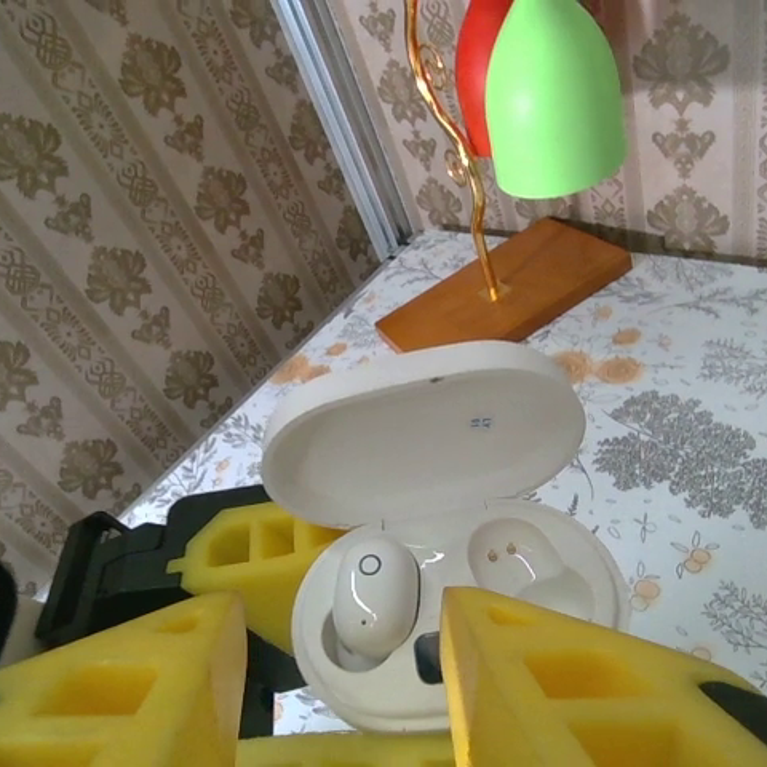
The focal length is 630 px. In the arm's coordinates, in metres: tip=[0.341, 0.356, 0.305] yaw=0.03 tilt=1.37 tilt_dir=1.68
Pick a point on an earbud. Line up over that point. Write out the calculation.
Earbud: pixel (374, 608)
Where the gripper would land: (383, 673)
Offset right in the image ≈ 0.001 m
Offset up in the image ≈ 0.009 m
Image right, in the arm's axes = (cos(yaw), sin(yaw)) = (cos(0.03), sin(0.03)) = (1.000, 0.030)
Image up, in the arm's axes = (-sin(yaw), cos(yaw)) = (-0.030, 1.000)
Move = offset right × image right + offset up × image up = 0.001 × (1.000, 0.030) + 0.009 × (-0.030, 1.000) = (0.001, 0.009) m
New position = tip + move = (0.341, 0.356) + (0.001, 0.009) = (0.342, 0.365) m
Length of the move = √(0.001² + 0.009²) = 0.009 m
Lined up to begin with (within 0.02 m)? 0.009 < 0.02, so yes
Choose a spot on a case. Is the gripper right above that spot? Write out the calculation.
Case: pixel (421, 446)
Where the gripper would land: (383, 673)
Offset right in the image ≈ 0.015 m
Offset up in the image ≈ 0.035 m
Image right, in the arm's axes = (cos(yaw), sin(yaw)) = (cos(0.03), sin(0.03)) = (1.000, 0.030)
Image up, in the arm's axes = (-sin(yaw), cos(yaw)) = (-0.030, 1.000)
Move = offset right × image right + offset up × image up = 0.015 × (1.000, 0.030) + 0.035 × (-0.030, 1.000) = (0.014, 0.035) m
New position = tip + move = (0.341, 0.356) + (0.014, 0.035) = (0.355, 0.391) m
Length of the move = √(0.014² + 0.035²) = 0.038 m
Lined up (within 0.02 m)? 0.038 ≥ 0.02, so no
